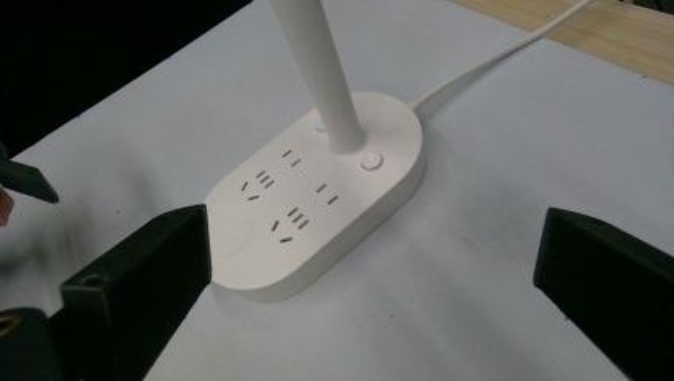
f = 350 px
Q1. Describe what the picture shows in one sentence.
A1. A white rounded base with power sockets, a white post and a cable sits on a pale tabletop, with dark gripper jaws on either side of the view.

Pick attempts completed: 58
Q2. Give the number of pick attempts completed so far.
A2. 58 pick attempts

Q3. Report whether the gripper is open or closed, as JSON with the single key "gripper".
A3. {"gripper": "open"}

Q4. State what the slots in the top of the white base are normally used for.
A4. Plugging in electrical devices

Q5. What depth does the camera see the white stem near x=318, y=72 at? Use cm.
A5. I'd estimate 18.1 cm.

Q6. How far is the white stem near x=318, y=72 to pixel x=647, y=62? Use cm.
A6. Looks like 24.7 cm.

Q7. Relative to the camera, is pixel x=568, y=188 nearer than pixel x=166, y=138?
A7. yep

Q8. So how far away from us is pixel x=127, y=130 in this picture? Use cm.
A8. 38.0 cm from the camera.

